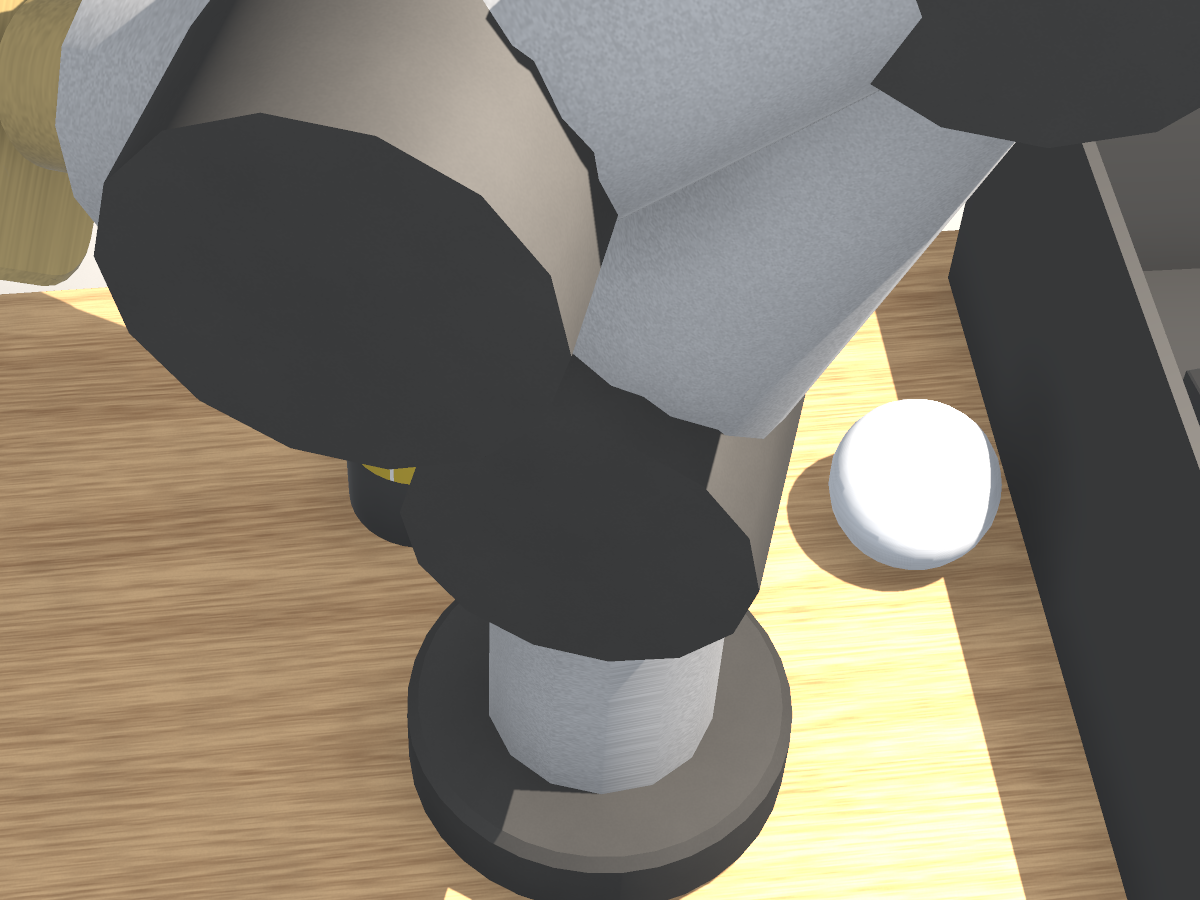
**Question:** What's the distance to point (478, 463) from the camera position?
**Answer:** 61.3 centimetres.

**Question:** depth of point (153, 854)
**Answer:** 78.3 centimetres.

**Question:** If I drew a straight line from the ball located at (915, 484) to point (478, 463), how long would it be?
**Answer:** 26.4 centimetres.

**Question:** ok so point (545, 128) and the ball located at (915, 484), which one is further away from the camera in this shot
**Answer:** The ball located at (915, 484).

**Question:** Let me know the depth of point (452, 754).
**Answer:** 77.3 centimetres.

